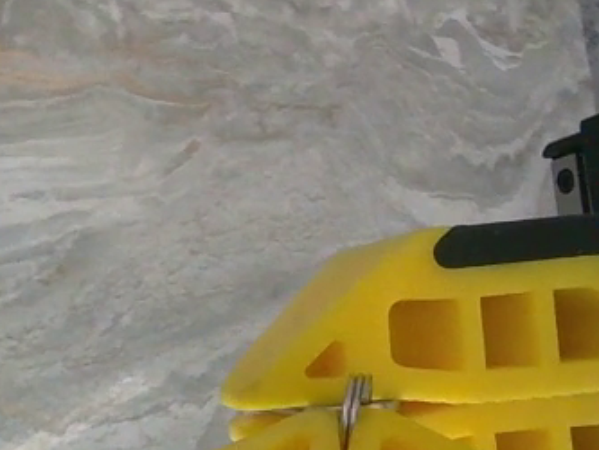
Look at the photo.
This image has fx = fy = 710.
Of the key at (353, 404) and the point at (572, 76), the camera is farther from the point at (572, 76).
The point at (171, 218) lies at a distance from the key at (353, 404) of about 25.1 centimetres.
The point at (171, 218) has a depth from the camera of 33.1 centimetres.
